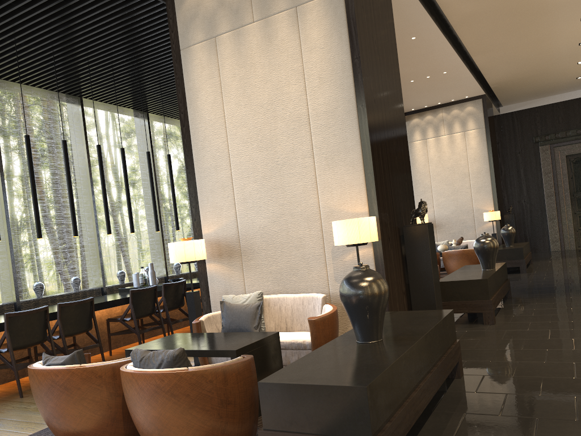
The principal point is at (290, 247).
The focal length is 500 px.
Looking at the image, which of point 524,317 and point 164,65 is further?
point 164,65

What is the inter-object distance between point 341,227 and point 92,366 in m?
2.15

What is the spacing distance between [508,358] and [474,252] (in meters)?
6.50

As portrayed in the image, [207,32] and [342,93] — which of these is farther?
[207,32]

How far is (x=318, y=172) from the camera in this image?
475 centimetres

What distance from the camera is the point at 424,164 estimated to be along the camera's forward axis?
13061 mm

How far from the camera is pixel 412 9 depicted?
6981 millimetres

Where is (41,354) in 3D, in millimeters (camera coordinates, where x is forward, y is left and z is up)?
(5543, 2746, -1178)

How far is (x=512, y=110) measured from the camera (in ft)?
48.2

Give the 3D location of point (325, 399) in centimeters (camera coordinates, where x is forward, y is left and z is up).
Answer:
(232, -16, -70)

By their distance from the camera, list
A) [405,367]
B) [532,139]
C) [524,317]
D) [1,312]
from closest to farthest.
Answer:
[405,367], [524,317], [1,312], [532,139]

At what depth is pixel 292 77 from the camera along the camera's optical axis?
481cm

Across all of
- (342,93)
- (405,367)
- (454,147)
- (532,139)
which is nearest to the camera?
(405,367)

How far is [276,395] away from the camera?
96.3 inches

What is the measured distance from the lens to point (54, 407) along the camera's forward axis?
3.08 meters

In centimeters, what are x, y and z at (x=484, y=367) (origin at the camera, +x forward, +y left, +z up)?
(403, -156, -96)

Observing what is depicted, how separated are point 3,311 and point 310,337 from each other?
4.82 meters

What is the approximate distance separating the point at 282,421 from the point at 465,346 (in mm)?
2889

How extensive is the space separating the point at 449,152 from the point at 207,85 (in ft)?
29.3

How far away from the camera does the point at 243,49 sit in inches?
199

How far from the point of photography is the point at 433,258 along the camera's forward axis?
4.86m

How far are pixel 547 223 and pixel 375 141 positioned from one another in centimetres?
1191

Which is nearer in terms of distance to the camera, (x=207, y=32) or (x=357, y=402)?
(x=357, y=402)
